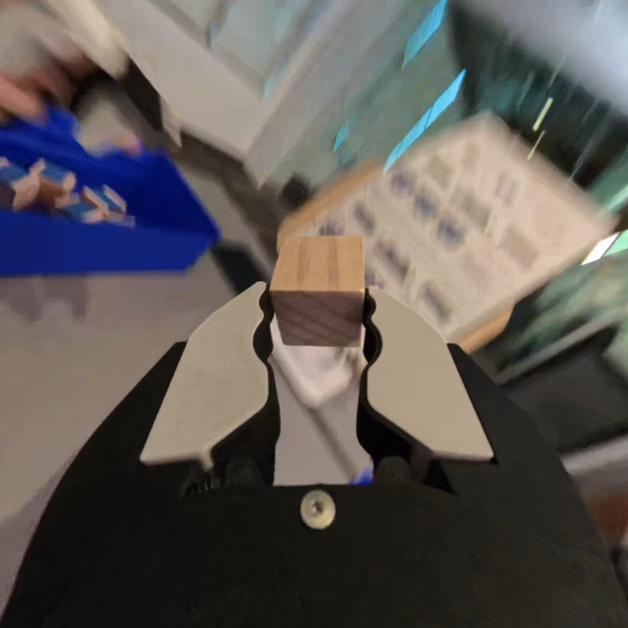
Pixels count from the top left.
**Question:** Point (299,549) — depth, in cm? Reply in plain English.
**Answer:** The range from the camera to point (299,549) is 4.7 cm.

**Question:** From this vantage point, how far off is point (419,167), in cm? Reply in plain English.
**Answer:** From the lens, point (419,167) is about 47.0 cm away.

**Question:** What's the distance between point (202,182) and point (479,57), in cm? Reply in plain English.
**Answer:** The distance from point (202,182) to point (479,57) is 459.7 cm.

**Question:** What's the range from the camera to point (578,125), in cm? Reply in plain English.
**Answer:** Along the camera's viewing axis, point (578,125) is 311.1 cm out.

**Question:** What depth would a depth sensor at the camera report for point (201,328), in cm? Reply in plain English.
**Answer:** Measured from the camera, point (201,328) is 10.1 cm away.

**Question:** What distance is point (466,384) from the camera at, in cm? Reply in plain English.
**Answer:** Along the camera's viewing axis, point (466,384) is 7.9 cm out.

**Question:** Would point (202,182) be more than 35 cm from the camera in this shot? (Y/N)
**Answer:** Y

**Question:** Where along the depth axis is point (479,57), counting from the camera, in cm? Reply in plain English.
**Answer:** The camera sees point (479,57) at a depth of 349.1 cm.

